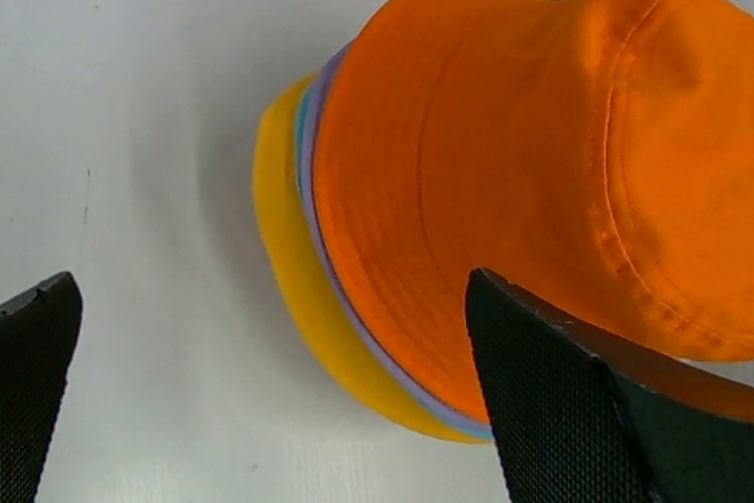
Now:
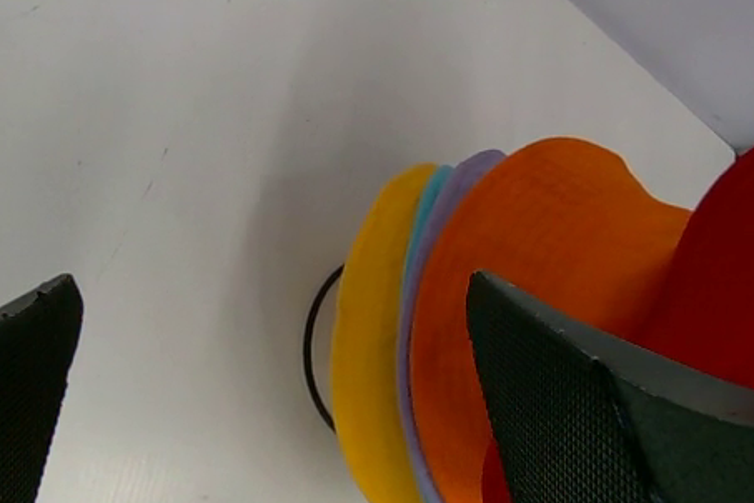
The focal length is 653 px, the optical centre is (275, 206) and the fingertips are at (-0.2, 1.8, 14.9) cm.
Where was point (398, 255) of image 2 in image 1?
[292, 178]
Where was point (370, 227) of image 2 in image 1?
[263, 159]
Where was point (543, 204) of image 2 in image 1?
[424, 64]
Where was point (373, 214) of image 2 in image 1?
[262, 145]
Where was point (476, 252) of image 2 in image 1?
[374, 146]
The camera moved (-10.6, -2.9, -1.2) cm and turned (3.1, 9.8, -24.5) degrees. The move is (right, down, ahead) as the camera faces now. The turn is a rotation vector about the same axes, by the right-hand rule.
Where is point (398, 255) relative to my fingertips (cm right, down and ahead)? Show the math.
In image 1: (292, 178)
Lens distortion: small
Without the rotation = (292, 178) rotated by (-3.1, -9.8, 24.5) degrees = (186, 198)
Disparity in x = 186 - 398 = -212 px
Pixels from centre = 186 - 275 = -89 px
Depth = (focal length · move right - pixels from centre · move ahead) / disparity = (653 · (-10.6) - (-89) · (-1.2)) / (-212) = (-6921.8 - 106.8) / (-212) = -7028.6 / (-212) = 33.2 cm
Right of the camera = (x - centre x) · depth / focal length = (398 - 275) · 33.2 / 653 = 6.3 cm
Down from the camera = (y - centre y) · depth / focal length = (255 - 206) · 33.2 / 653 = 2.5 cm
Offset = (right, down, depth) - fingertips = (6.3, 2.5, 33.2) - (-0.2, 1.8, 14.9) = (6.5, 0.7, 18.3) cm
Would the fingertips close on that exact spot? no
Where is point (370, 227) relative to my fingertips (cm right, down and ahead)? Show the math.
In image 1: (263, 159)
Lens distortion: small
Without the rotation = (263, 159) rotated by (-3.1, -9.8, 24.5) degrees = (167, 168)
Disparity in x = 167 - 370 = -203 px
Pixels from centre = 167 - 275 = -108 px
Depth = (focal length · move right - pixels from centre · move ahead) / disparity = (653 · (-10.6) - (-108) · (-1.2)) / (-203) = (-6921.8 - 129.6) / (-203) = -7051.4 / (-203) = 34.7 cm
Right of the camera = (x - centre x) · depth / focal length = (370 - 275) · 34.7 / 653 = 5.0 cm
Down from the camera = (y - centre y) · depth / focal length = (227 - 206) · 34.7 / 653 = 1.1 cm
Offset = (right, down, depth) - fingertips = (5.0, 1.1, 34.7) - (-0.2, 1.8, 14.9) = (5.2, -0.7, 19.8) cm
Would the fingertips close on that exact spot? no
